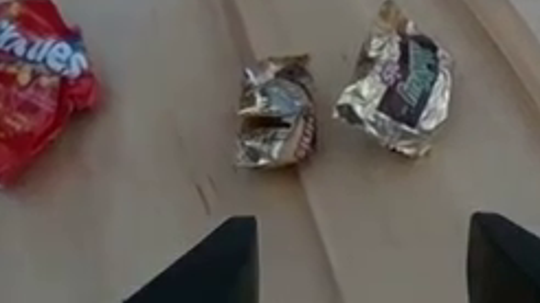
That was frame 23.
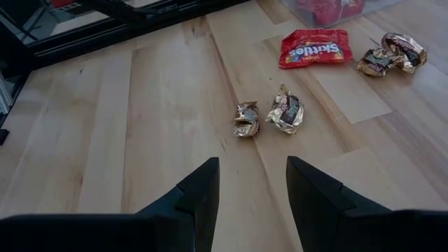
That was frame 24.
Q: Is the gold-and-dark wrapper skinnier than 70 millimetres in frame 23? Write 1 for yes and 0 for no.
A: 1
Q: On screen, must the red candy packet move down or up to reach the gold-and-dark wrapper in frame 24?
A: Down
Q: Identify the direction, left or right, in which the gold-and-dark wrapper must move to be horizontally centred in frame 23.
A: Left
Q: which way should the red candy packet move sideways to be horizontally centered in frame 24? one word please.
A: Left
